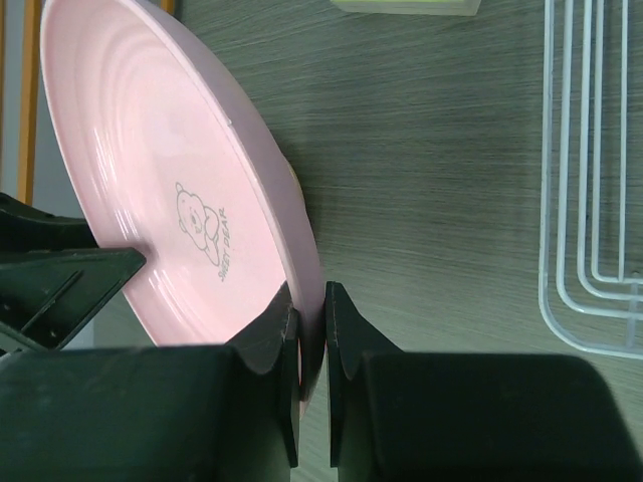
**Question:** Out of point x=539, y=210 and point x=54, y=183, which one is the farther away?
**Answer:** point x=54, y=183

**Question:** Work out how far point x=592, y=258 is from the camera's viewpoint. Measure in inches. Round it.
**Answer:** 10 inches

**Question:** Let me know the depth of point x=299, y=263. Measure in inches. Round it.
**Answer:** 4 inches

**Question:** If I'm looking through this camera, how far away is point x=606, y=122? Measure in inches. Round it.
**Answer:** 10 inches

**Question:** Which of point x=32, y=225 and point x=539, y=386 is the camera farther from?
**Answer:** point x=32, y=225

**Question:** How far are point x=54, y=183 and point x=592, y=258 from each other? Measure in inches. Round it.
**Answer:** 29 inches

